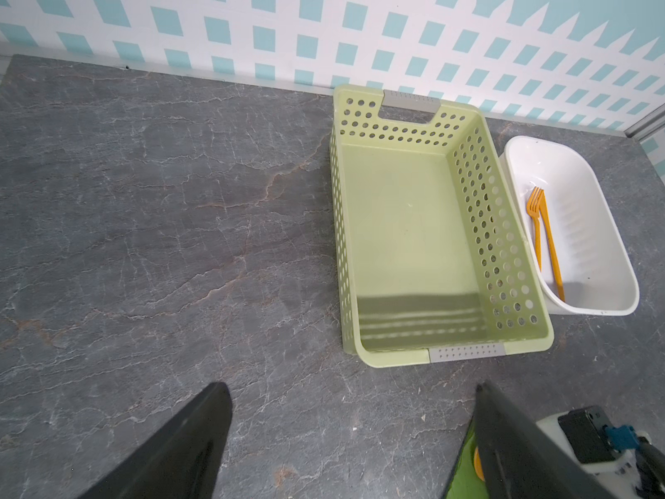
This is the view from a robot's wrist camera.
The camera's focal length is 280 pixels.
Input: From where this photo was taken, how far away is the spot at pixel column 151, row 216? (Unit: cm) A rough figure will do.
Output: Approximately 32 cm.
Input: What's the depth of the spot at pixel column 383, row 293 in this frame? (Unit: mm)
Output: Maybe 334 mm.
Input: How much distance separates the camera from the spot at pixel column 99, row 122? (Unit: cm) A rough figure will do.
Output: Looks like 34 cm.
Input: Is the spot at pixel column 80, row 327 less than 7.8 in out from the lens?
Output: No.
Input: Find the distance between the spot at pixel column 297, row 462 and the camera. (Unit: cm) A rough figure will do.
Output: The spot at pixel column 297, row 462 sits about 27 cm away.
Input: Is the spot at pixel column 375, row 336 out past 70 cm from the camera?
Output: No.
